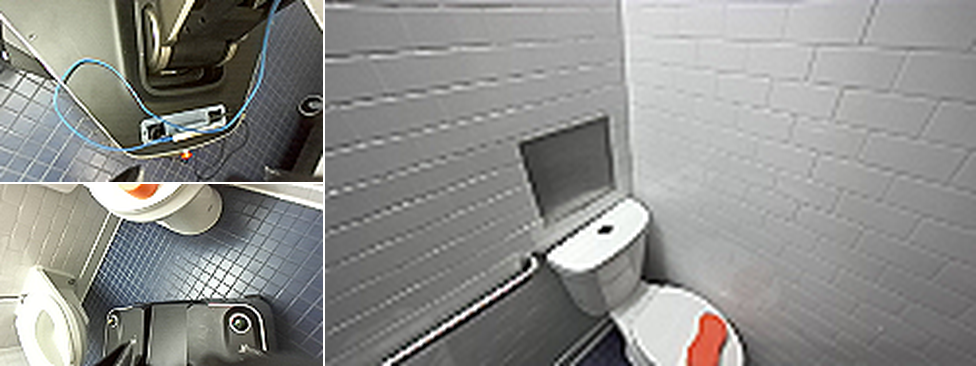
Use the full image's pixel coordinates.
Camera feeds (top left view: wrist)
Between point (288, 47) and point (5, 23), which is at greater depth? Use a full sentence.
Between point (288, 47) and point (5, 23), the more distant from the lens is point (288, 47).
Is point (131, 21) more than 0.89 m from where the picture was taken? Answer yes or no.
no
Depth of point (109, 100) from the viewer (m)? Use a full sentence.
In this image, the depth of point (109, 100) is roughly 0.369 m.
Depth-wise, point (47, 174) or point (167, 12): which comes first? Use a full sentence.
Measured from the camera, the closer of point (47, 174) and point (167, 12) is point (167, 12).
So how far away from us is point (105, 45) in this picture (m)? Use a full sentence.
The distance between the lens and point (105, 45) is 0.373 m.
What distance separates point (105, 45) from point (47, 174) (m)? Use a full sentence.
Measured point to point, point (105, 45) and point (47, 174) are 0.486 m apart.
